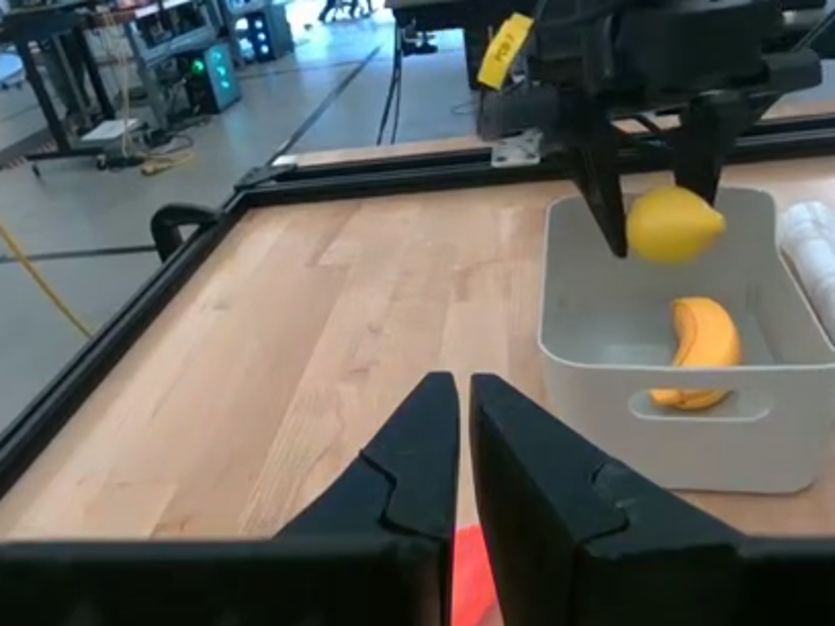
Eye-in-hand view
Prompt: How wide is the yellow lemon at <676, 224>, so I know how far to open the claw? In centimetres, please. Roughly is fine. Reply in plain English.
Response: From the image, the width of the yellow lemon at <676, 224> is estimated at 4 centimeters.

